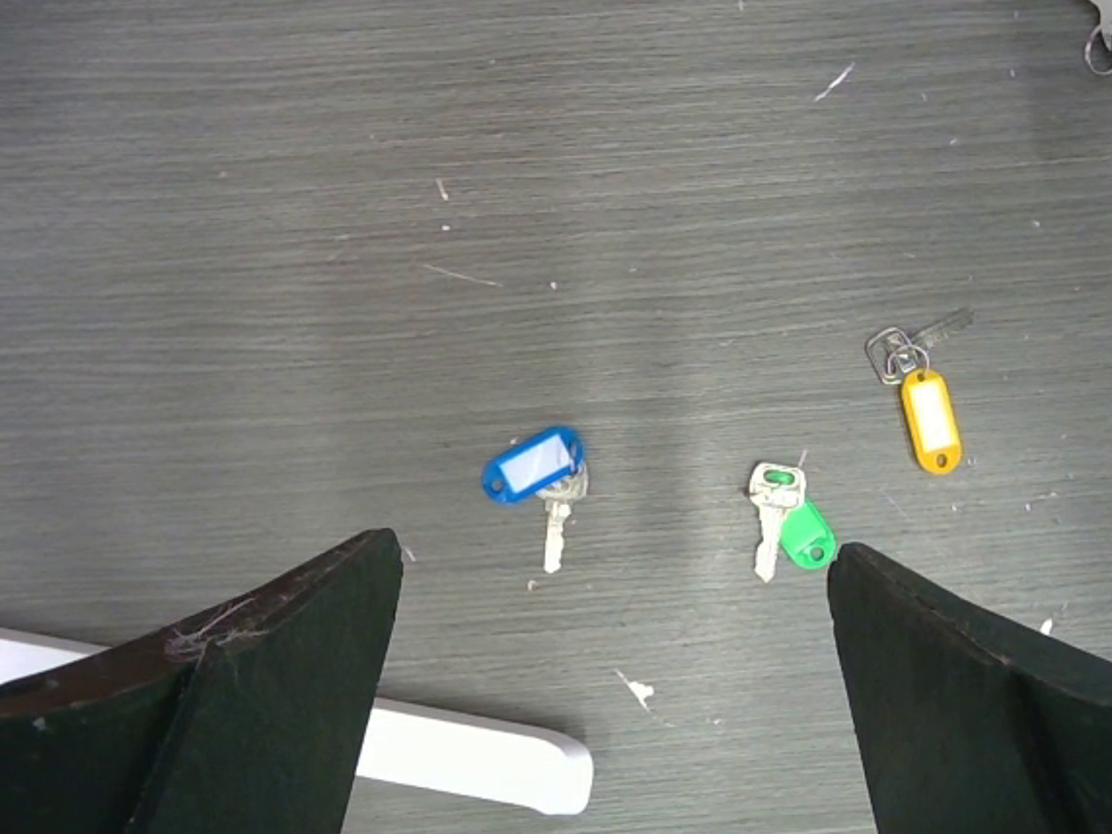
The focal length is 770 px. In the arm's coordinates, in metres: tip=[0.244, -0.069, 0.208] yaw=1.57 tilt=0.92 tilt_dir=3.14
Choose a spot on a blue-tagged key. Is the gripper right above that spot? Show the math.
Blue-tagged key: pixel (548, 458)
Going straight down, the gripper lands at: (614, 515)
Offset right in the picture ≈ -0.030 m
Offset up in the picture ≈ 0.026 m
Picture right, in the arm's axes = (cos(yaw), sin(yaw)) = (cos(1.57), sin(1.57)) = (0.001, 1.000)
Picture up, in the arm's axes = (-sin(yaw), cos(yaw)) = (-1.000, 0.001)
Move = offset right × picture right + offset up × picture up = -0.030 × (0.001, 1.000) + 0.026 × (-1.000, 0.001) = (-0.026, -0.030) m
New position = tip + move = (0.244, -0.069) + (-0.026, -0.030) = (0.218, -0.099) m
Distance to move = √((-0.026)² + (-0.030)²) = 0.040 m
Lined up (within 0.02 m)? 0.040 ≥ 0.02, so no
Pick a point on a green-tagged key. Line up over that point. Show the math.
Green-tagged key: pixel (807, 538)
Going straight down, the gripper lands at: (614, 515)
Offset right in the picture ≈ 0.087 m
Offset up in the picture ≈ -0.009 m
Picture right, in the arm's axes = (cos(yaw), sin(yaw)) = (cos(1.57), sin(1.57)) = (0.001, 1.000)
Picture up, in the arm's axes = (-sin(yaw), cos(yaw)) = (-1.000, 0.001)
Move = offset right × picture right + offset up × picture up = 0.087 × (0.001, 1.000) + (-0.009) × (-1.000, 0.001) = (0.009, 0.087) m
New position = tip + move = (0.244, -0.069) + (0.009, 0.087) = (0.253, 0.018) m
Distance to move = √(0.009² + 0.087²) = 0.087 m
Lined up before the move (within 0.02 m)? 0.087 ≥ 0.02, so no
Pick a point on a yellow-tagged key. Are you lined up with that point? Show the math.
Yellow-tagged key: pixel (924, 392)
Going straight down, the gripper lands at: (614, 515)
Offset right in the picture ≈ 0.139 m
Offset up in the picture ≈ 0.057 m
Picture right, in the arm's axes = (cos(yaw), sin(yaw)) = (cos(1.57), sin(1.57)) = (0.001, 1.000)
Picture up, in the arm's axes = (-sin(yaw), cos(yaw)) = (-1.000, 0.001)
Move = offset right × picture right + offset up × picture up = 0.139 × (0.001, 1.000) + 0.057 × (-1.000, 0.001) = (-0.057, 0.139) m
New position = tip + move = (0.244, -0.069) + (-0.057, 0.139) = (0.187, 0.070) m
Distance to move = √((-0.057)² + 0.139²) = 0.150 m
Lined up (within 0.02 m)? 0.150 ≥ 0.02, so no
